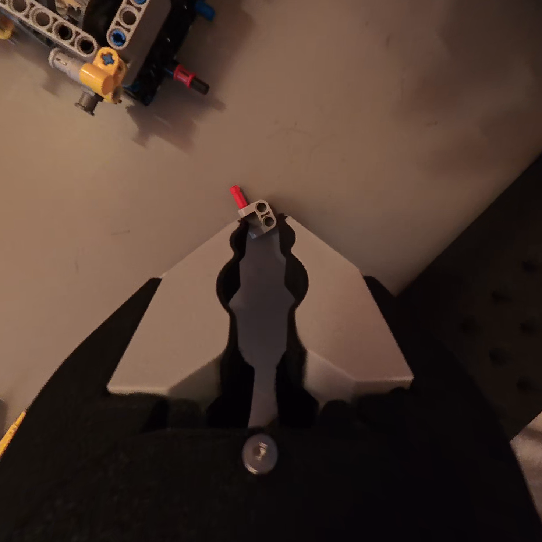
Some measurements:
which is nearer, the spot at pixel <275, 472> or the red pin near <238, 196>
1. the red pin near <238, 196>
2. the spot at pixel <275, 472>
2.
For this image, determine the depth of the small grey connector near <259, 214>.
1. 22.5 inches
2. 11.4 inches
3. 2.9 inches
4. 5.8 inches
4.
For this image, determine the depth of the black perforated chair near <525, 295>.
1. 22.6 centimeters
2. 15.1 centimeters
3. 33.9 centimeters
2.
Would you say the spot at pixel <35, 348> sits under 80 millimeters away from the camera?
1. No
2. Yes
1.
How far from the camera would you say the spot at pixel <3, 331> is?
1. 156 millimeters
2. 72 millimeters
1.
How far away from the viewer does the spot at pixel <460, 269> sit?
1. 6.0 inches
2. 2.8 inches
1.
